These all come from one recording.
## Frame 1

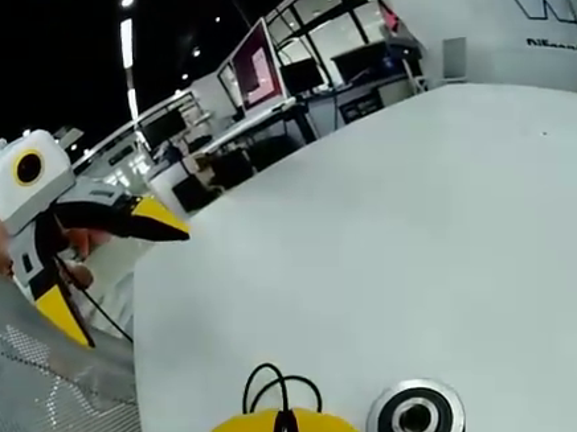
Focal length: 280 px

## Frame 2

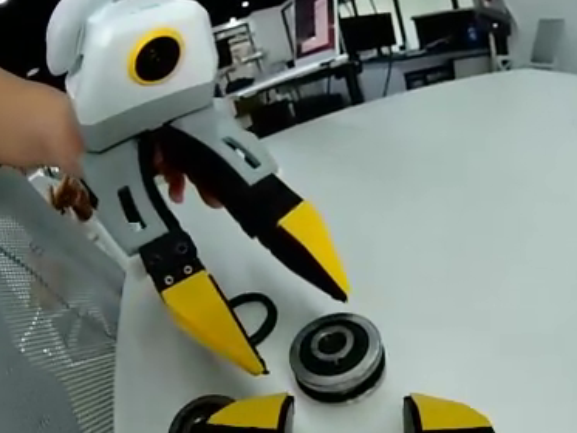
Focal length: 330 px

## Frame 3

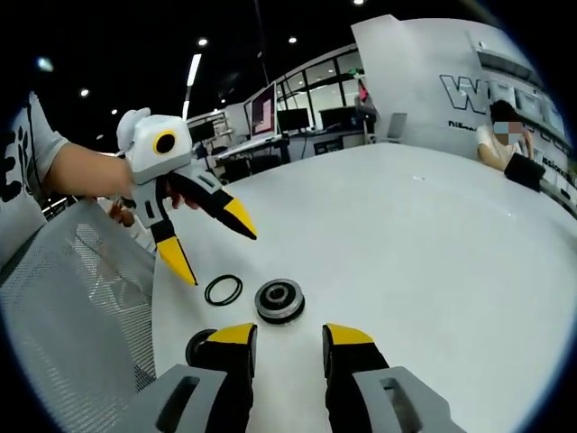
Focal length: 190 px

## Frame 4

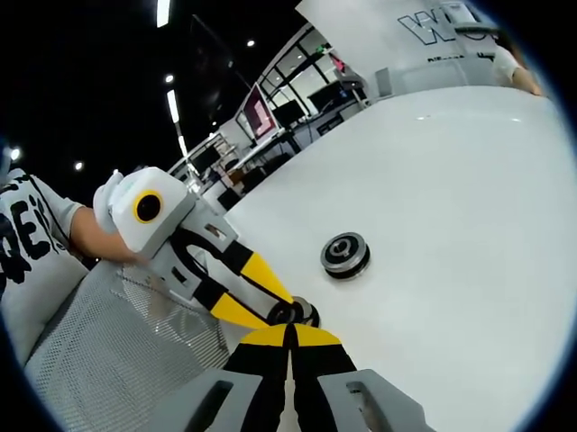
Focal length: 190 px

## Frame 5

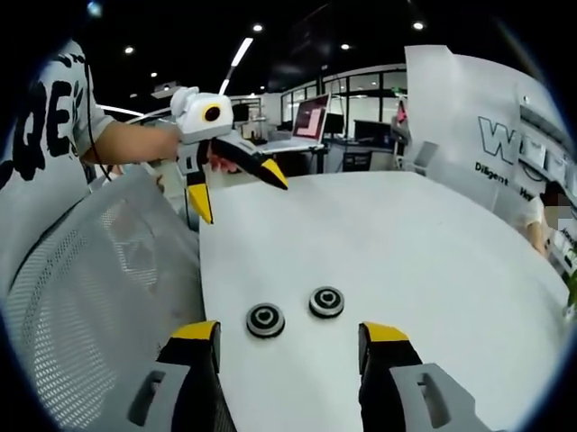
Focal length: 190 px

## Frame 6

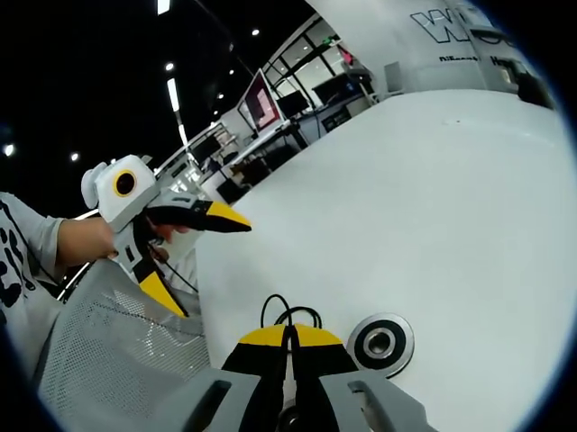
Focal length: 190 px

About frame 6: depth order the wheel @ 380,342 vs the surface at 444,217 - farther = The surface at 444,217.
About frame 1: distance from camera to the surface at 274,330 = 18 cm.
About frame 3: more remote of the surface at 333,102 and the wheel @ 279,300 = The surface at 333,102.
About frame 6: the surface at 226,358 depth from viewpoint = 16 cm.
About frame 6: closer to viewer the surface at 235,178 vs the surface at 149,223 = The surface at 149,223.
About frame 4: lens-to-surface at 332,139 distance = 56 cm.
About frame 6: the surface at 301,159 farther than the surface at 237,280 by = 27 cm.
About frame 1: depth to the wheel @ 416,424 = 8 cm.
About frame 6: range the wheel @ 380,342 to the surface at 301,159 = 51 cm.
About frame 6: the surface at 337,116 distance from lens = 162 cm.
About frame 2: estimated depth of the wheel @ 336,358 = 13 cm.
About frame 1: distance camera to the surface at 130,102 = 330 cm.
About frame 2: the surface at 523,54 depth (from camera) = 144 cm.
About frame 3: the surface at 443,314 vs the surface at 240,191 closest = The surface at 443,314.
